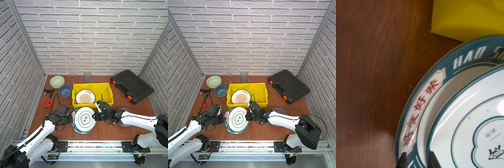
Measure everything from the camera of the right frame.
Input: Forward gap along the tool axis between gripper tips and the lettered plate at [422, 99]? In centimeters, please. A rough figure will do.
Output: 3 cm
